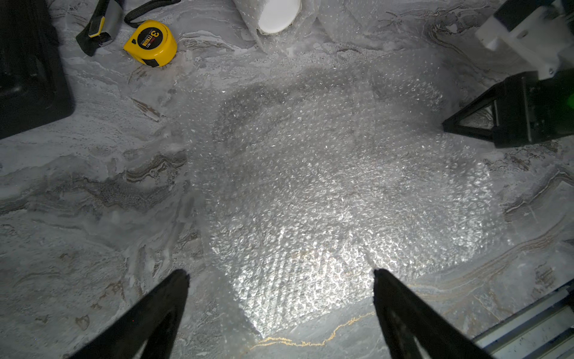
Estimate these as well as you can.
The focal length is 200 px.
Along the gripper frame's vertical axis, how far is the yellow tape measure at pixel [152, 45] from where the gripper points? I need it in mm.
Up: 108 mm.
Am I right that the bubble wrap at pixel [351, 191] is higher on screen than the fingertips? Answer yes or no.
Yes.
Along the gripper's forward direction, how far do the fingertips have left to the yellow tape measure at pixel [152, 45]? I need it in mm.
Roughly 256 mm.
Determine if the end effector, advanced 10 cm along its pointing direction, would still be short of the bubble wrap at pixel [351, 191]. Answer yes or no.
Yes.
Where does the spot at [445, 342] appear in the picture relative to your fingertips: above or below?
Below.
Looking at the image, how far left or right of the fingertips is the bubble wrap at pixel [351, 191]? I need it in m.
Right: 0.095 m.
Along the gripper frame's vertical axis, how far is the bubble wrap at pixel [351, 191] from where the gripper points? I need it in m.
Down: 0.061 m.
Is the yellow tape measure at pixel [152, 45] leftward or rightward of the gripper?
Left.
